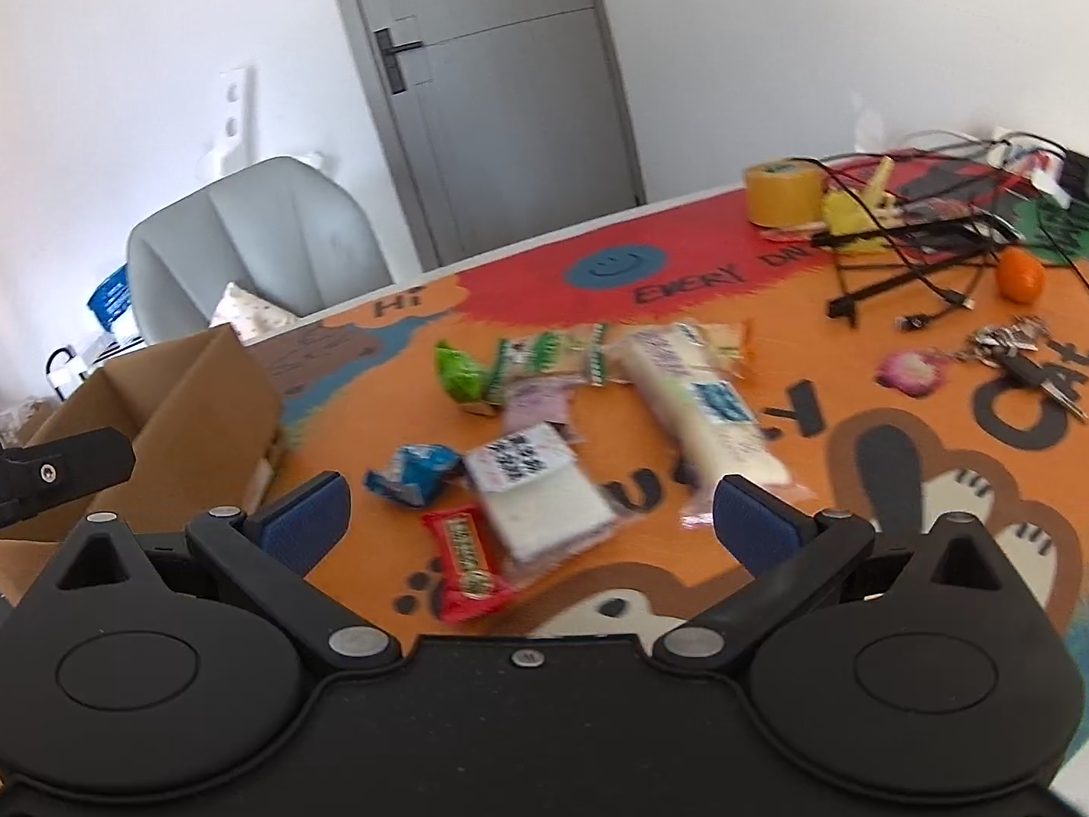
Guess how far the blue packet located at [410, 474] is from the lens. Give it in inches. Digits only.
11.8
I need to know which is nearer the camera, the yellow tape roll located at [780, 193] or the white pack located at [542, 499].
white pack
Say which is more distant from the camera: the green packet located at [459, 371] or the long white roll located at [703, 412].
green packet
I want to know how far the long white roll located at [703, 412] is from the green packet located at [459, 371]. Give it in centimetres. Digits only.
16.7
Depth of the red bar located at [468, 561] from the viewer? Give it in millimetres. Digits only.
245
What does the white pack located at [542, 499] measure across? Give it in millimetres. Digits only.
50
